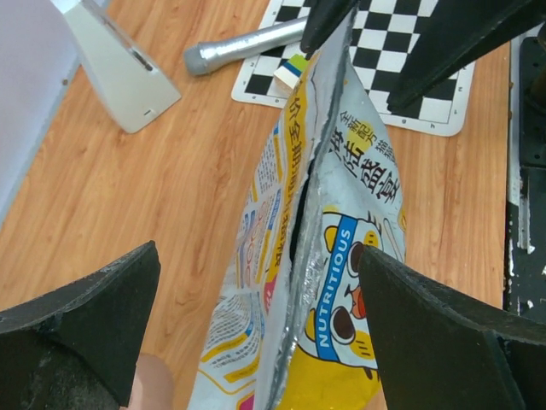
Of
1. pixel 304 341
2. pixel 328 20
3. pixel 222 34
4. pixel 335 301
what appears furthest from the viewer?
pixel 222 34

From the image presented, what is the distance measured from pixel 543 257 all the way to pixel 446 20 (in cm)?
34.5

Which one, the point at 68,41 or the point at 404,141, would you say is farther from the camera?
the point at 68,41

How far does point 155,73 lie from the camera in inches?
21.25

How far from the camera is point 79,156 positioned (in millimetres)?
589

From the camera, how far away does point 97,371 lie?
0.299 feet

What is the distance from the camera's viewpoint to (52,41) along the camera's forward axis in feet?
2.108

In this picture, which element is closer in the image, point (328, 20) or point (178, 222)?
point (328, 20)

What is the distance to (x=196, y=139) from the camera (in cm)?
56.1

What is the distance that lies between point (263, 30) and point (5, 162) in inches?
18.48

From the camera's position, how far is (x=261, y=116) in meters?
0.557

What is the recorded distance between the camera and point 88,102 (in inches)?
24.83

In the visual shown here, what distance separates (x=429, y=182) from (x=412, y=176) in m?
0.022

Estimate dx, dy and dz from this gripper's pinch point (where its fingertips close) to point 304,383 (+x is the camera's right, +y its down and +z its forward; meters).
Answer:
(0.024, 0.087, 0.067)

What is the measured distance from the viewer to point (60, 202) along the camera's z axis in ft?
1.844

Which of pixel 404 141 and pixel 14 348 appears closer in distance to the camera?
pixel 14 348

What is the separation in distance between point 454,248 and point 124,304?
16.60 inches

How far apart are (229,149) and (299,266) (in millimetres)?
384

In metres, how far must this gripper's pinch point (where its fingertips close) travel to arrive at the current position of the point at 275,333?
0.048

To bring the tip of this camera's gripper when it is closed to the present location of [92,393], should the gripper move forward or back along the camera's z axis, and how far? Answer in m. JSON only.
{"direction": "back", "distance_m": 0.061}

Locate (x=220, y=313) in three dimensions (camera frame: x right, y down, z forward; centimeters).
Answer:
(-4.6, 9.4, 31.7)

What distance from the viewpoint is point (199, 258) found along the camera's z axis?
489mm

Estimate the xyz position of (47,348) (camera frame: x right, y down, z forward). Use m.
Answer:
(-0.044, 0.028, 0.069)

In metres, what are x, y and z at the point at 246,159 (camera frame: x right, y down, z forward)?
(-0.038, -0.066, 0.533)

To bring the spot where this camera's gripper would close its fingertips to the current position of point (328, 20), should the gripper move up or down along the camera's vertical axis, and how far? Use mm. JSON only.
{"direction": "up", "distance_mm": 107}

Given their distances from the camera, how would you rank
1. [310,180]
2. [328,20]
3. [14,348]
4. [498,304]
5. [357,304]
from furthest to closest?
[498,304], [357,304], [310,180], [328,20], [14,348]

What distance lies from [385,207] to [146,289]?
0.777 ft
